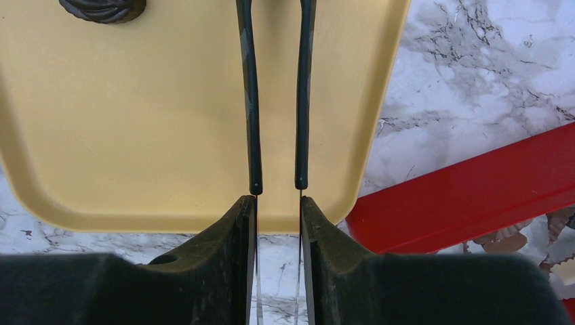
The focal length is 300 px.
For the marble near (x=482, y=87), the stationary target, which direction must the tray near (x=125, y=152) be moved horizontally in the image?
Right
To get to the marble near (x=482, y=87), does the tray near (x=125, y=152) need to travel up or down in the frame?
Up
